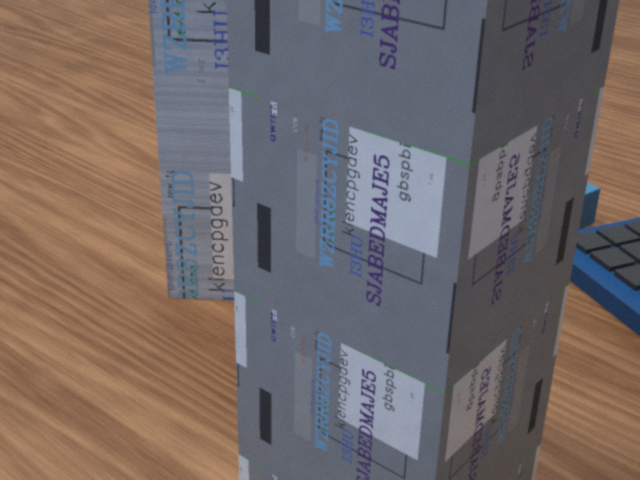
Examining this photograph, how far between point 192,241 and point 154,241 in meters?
0.07

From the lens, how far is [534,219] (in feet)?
0.82

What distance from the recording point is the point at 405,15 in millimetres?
205

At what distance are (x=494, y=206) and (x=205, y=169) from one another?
0.22m

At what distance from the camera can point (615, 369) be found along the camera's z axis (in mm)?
416

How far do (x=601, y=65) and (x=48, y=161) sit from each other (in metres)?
0.43

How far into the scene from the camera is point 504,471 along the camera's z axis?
0.979 feet

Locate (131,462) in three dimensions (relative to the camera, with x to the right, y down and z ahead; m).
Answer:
(-0.072, 0.085, 0.357)

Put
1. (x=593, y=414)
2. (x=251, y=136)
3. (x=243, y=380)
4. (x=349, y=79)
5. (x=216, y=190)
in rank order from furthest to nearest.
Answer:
(x=216, y=190), (x=593, y=414), (x=243, y=380), (x=251, y=136), (x=349, y=79)

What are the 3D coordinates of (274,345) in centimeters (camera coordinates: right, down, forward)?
(-1.4, 3.1, 27.8)

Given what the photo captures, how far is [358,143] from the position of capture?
0.23 metres

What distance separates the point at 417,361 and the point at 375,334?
14 millimetres

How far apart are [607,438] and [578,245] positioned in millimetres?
134

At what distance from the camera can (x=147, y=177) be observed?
0.58 metres

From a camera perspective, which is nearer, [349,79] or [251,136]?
[349,79]

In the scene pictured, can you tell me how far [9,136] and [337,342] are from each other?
44.4cm

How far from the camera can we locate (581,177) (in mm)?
267

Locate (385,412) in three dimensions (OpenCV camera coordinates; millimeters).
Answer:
(18, 48, 257)

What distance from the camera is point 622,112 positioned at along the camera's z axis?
0.70 meters

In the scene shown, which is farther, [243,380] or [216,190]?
[216,190]

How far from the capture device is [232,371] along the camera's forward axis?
409 millimetres

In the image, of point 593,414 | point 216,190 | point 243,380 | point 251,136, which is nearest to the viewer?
point 251,136
